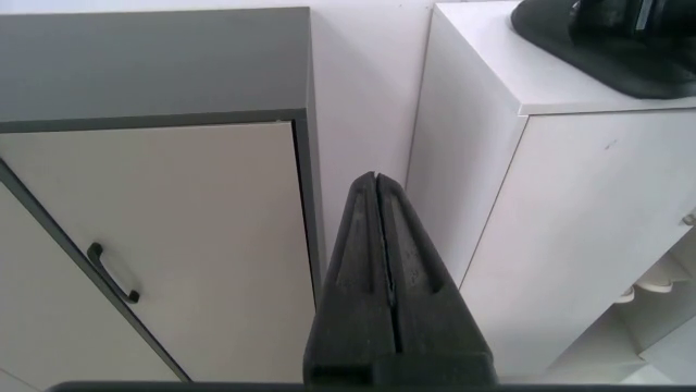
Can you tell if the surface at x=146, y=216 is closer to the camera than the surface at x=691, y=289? Yes.
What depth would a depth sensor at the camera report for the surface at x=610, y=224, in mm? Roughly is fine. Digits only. 376
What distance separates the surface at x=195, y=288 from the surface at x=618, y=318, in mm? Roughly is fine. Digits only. 829
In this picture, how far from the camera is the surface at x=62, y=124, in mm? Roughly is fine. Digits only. 265
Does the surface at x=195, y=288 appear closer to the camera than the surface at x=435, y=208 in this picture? Yes.
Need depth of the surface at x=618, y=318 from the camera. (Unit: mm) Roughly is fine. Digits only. 739
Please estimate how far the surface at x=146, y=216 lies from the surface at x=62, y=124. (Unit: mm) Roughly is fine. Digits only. 100
